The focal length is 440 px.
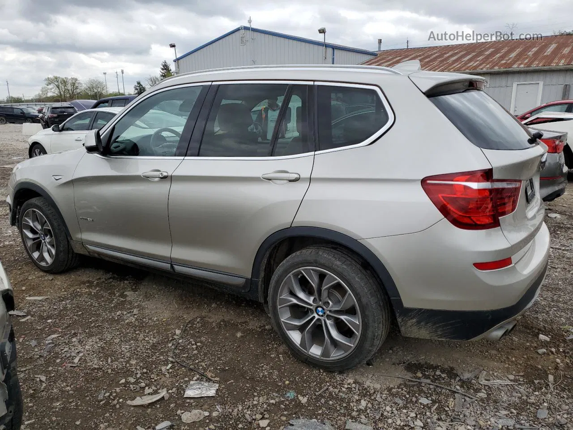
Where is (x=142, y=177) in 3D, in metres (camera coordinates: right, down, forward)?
(-1.08, -0.28, 3.31)

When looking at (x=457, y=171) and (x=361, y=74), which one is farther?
(x=361, y=74)

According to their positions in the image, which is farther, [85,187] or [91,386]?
[85,187]

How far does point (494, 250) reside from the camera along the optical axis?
2172 millimetres

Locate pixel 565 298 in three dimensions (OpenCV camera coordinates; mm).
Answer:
(2320, 695, 3674)

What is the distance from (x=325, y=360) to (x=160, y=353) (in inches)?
45.5

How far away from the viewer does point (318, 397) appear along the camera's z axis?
2568 mm

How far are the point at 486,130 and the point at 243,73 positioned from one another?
5.32 feet

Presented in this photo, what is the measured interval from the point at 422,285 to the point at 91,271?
11.3ft

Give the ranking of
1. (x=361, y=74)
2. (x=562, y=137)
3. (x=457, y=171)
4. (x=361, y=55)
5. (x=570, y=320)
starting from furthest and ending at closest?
(x=361, y=55) > (x=562, y=137) > (x=570, y=320) > (x=361, y=74) > (x=457, y=171)

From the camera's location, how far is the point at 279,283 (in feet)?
9.04

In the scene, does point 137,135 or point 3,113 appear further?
point 3,113

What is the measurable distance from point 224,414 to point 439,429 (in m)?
1.15

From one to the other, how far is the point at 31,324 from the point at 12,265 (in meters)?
1.57

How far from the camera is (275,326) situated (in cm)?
289

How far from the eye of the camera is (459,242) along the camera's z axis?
2166mm

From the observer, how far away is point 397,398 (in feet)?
8.36

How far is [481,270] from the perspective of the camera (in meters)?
2.18

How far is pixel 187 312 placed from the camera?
359 cm

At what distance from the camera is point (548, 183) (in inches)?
210

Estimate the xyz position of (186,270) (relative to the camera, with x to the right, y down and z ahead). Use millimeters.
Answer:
(-736, 410, 3244)

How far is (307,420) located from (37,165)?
3.43 m

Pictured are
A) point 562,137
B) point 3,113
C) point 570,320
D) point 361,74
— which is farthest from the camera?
point 3,113
